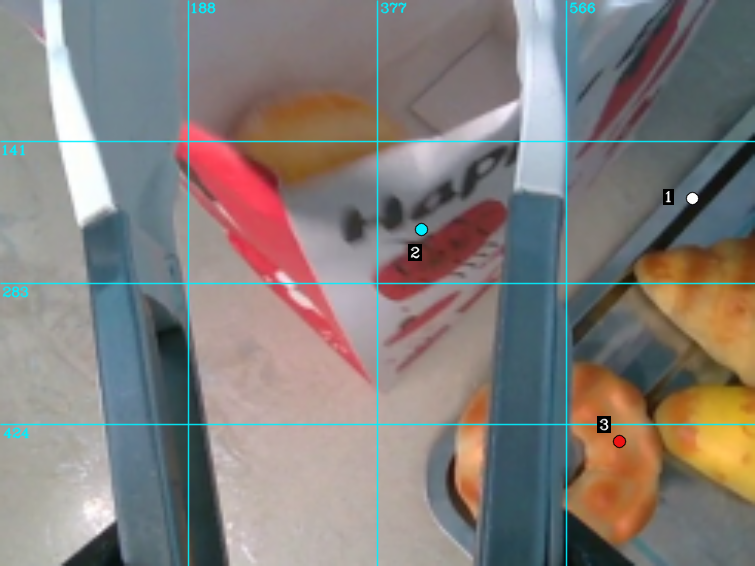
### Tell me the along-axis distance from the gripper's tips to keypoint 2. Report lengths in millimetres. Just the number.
92

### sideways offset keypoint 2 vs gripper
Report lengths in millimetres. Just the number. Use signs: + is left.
-19

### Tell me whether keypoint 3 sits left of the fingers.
No.

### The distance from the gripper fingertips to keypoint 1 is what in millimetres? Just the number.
367

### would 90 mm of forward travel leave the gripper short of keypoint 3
Yes.

